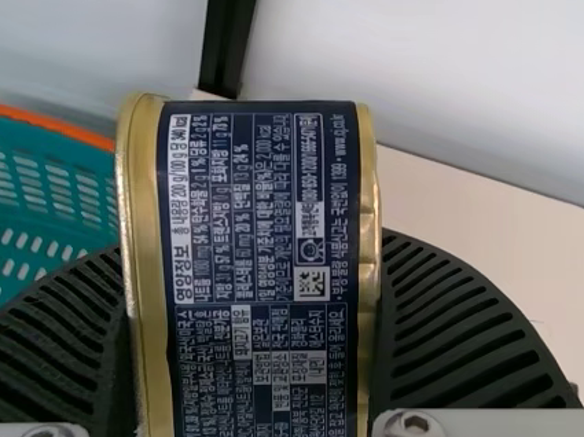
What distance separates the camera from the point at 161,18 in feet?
1.745

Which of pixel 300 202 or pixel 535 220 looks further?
pixel 535 220

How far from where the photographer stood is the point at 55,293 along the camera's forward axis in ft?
0.343

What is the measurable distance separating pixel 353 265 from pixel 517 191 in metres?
0.533

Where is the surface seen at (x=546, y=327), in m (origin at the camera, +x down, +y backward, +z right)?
(0.107, -0.516, 0.249)

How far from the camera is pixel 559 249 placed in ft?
1.834

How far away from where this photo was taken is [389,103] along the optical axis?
585 mm

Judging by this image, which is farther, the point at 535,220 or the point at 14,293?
the point at 14,293

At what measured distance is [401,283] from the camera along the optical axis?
0.107 m

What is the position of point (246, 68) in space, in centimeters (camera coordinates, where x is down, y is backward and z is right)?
(-16.0, -57.4, -4.8)

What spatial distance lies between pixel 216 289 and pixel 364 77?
495 millimetres

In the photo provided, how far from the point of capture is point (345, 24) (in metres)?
0.506

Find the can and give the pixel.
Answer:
[261,362]

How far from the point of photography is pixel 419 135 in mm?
615

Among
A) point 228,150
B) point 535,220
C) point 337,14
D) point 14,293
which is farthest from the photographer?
point 14,293

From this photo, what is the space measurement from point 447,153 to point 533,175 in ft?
0.360

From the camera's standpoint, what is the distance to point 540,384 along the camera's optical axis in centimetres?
8.2

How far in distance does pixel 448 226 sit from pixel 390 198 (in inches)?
2.57
